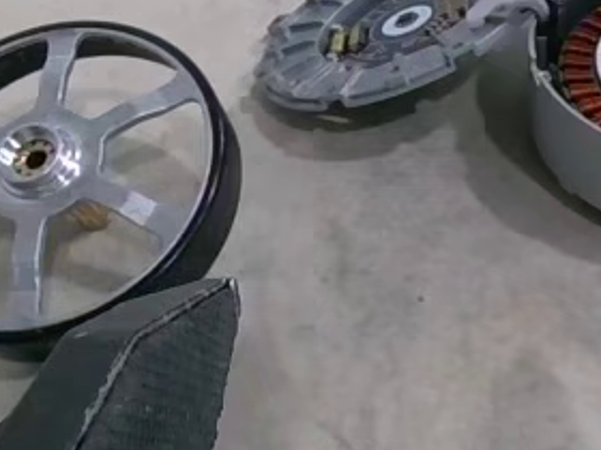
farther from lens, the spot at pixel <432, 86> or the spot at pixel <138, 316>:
spot at pixel <432, 86>
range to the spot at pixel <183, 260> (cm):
18.8
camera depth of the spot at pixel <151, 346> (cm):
8.3
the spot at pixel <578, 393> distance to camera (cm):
16.4
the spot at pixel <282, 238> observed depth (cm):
20.7
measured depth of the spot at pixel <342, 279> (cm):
19.6
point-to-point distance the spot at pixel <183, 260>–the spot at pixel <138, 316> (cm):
9.9
